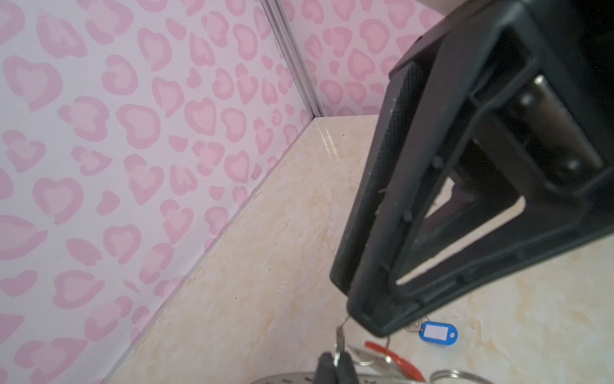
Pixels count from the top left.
- the spot at 29,320 observed depth: 47 cm
- straight-line distance the spot at 415,172 to the spot at 260,337: 43 cm
- the spot at 415,172 observed depth: 8 cm
- depth reading for the spot at 260,337: 44 cm
